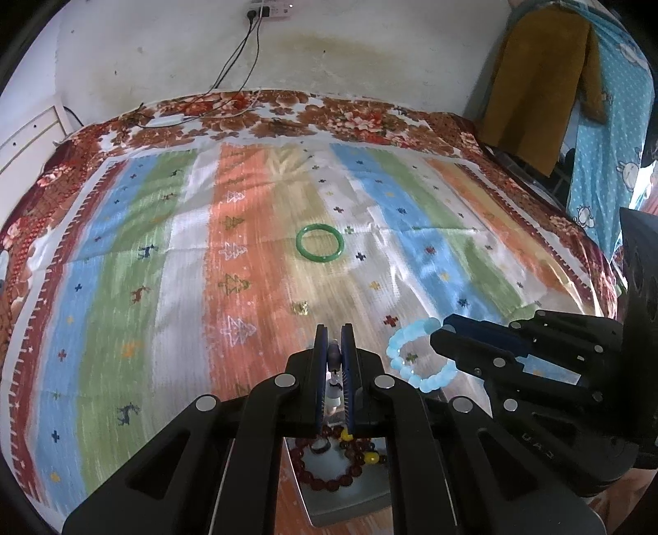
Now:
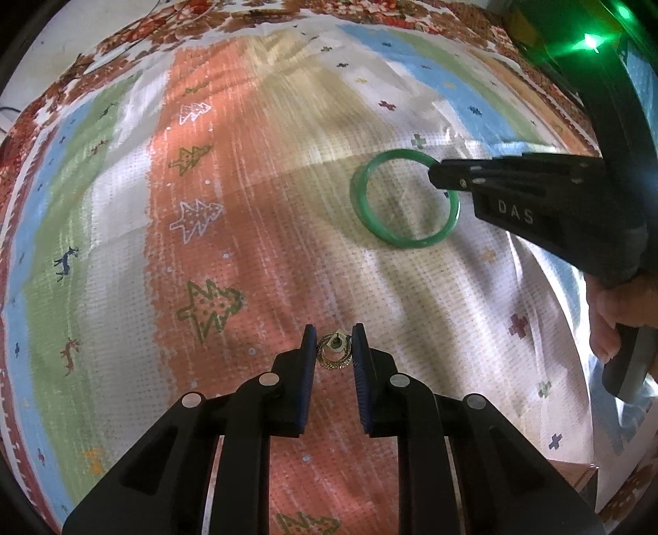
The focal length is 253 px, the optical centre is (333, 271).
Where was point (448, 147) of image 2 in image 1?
[367, 233]
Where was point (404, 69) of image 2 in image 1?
[360, 185]
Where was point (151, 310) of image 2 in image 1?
[204, 281]
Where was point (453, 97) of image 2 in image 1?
[388, 203]
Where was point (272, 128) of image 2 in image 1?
[275, 217]
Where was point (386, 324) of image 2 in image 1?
[309, 303]
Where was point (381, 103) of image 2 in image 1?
[335, 208]
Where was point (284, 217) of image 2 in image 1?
[273, 257]
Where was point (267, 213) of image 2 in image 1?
[267, 255]
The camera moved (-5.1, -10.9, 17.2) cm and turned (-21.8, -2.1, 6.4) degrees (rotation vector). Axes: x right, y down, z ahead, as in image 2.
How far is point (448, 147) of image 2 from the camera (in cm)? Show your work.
Same point in image 1: (367, 233)
Lens distortion: too large to triangulate
Depth ≈ 19.8 cm
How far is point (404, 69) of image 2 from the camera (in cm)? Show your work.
Same point in image 1: (360, 185)
Lens distortion: too large to triangulate
Depth ≈ 25.4 cm
